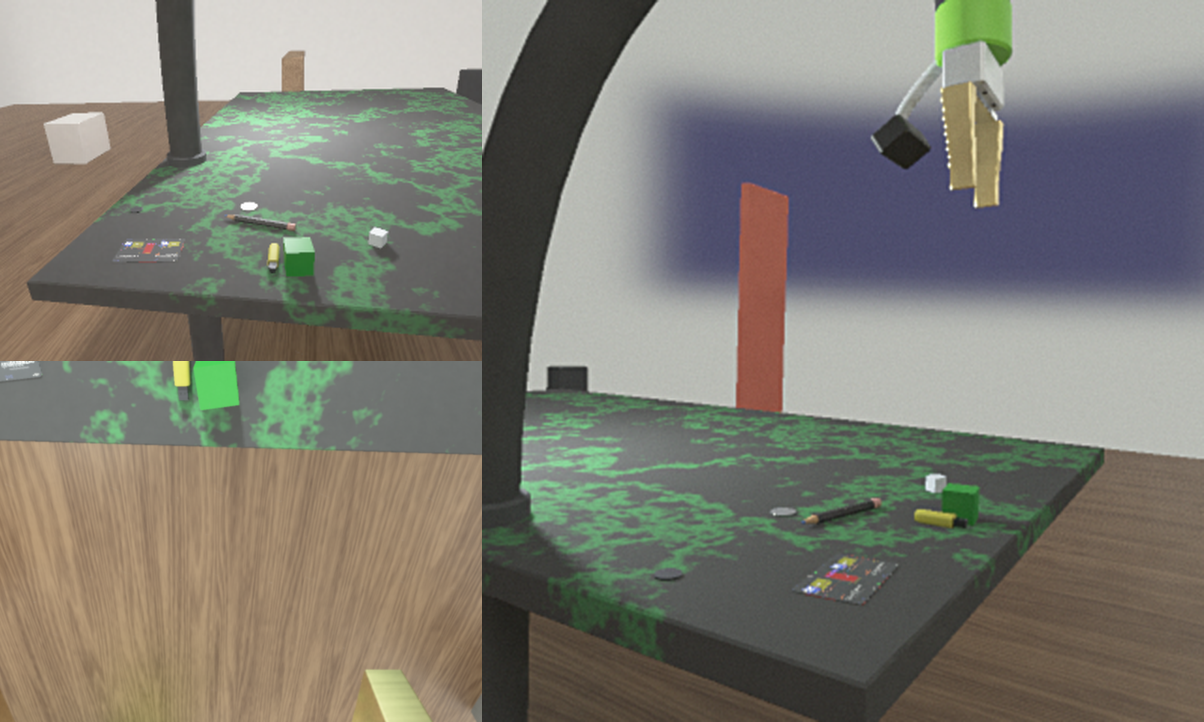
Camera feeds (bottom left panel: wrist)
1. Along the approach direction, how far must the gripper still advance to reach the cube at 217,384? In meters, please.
0.287 meters
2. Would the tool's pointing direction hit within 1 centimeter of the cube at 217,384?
No
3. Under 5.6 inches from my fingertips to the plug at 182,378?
No
